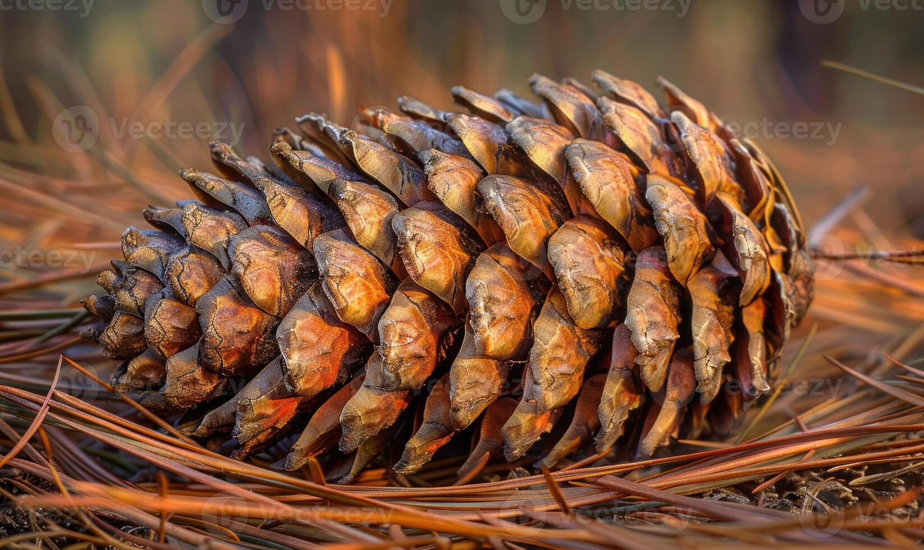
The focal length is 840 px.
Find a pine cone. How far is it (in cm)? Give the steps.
Position in the image: (466, 282)
Edge pixels: (94, 310), (804, 254)
Size in the image = sqrt((804 - 94)**2 + (310 - 254)**2) = 712 px
Actual size ~ 9.7 cm
Depth = focal length * actual size / size in the image = 840 * 9.7 / 712 = 11.4 cm
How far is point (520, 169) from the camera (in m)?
0.120
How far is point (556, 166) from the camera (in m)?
0.116
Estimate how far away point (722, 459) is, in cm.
11.3
